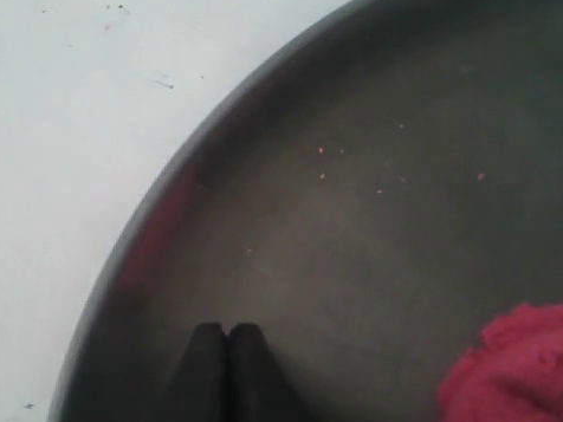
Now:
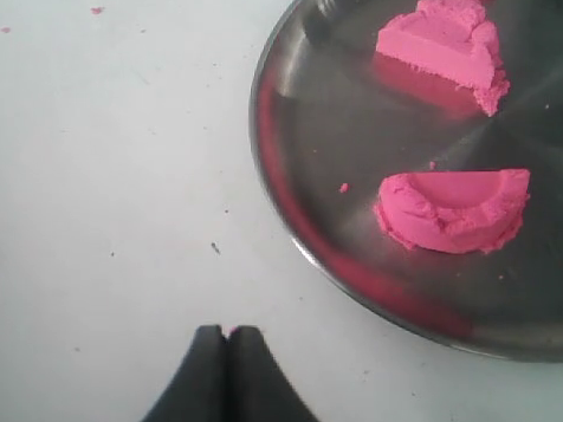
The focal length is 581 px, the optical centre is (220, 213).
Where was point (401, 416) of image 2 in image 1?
out of view
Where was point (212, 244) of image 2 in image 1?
out of view
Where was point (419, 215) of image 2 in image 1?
out of view
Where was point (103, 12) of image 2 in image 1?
out of view
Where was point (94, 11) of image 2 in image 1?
out of view
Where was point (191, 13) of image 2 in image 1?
out of view
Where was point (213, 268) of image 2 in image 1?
out of view
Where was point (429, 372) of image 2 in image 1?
out of view
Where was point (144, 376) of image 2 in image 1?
out of view
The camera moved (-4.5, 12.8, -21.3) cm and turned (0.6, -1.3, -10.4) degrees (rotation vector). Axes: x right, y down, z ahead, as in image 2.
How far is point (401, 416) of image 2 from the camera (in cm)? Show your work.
Same point in image 1: out of view, so can't triangulate
Depth ≈ 26.0 cm
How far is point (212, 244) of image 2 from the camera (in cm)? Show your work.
Same point in image 1: out of view, so can't triangulate
Depth ≈ 30.7 cm
